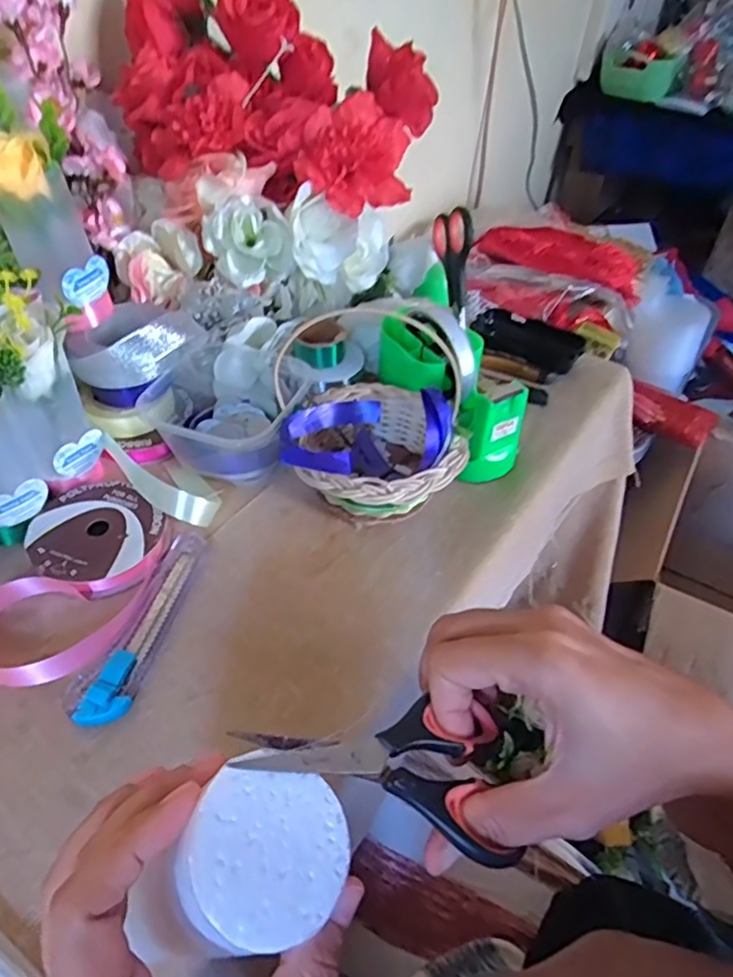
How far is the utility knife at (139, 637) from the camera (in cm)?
40.3
